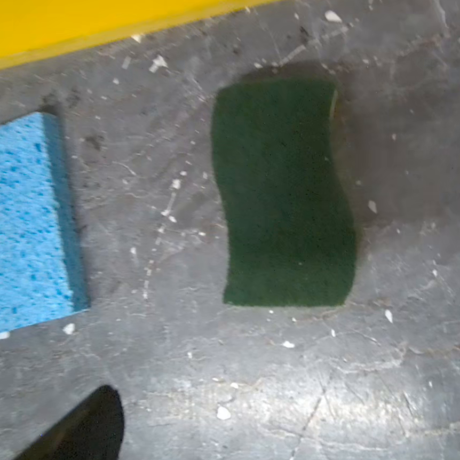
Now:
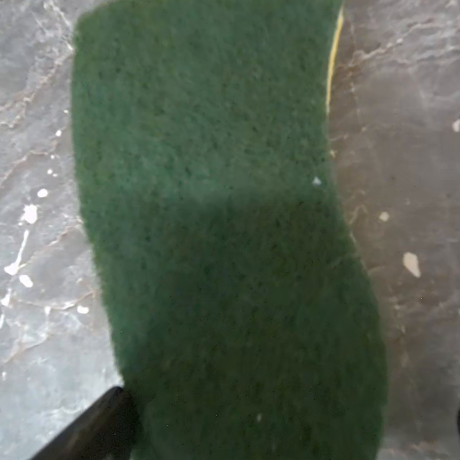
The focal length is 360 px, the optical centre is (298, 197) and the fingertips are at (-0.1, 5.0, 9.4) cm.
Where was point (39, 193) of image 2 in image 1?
[181, 173]
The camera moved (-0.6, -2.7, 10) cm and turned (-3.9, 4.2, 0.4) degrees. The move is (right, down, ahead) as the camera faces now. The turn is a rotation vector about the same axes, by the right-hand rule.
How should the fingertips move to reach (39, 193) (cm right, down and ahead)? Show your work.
Match in image 1: (181, 173)
Lens distortion: small
Without the rotation = (181, 173) rotated by (3.9, -4.2, -0.4) degrees = (150, 148)
Shift in x = 150 - 39 = 111 px
Pixels from centre = 150 - 298 = -148 px
Depth = (focal length · move right - pixels from centre · move ahead) / shift = (360 · (-0.6) - (-148) · 10) / 111 = (-216 - (-1480)) / 111 = 1264 / 111 = 11.4 cm
Right of the camera = (x - centre x) · depth / focal length = (39 - 298) · 11.4 / 360 = -8.2 cm
Down from the camera = (y - centre y) · depth / focal length = (193 - 197) · 11.4 / 360 = -0.1 cm
From the fingertips = (right, down, depth) - fingertips = (-8.2, -0.1, 11.4) - (-0.1, 5.0, 9.4) = (-8.1, -5.1, 2.0) cm
Would closing now pinch that exact spot? no
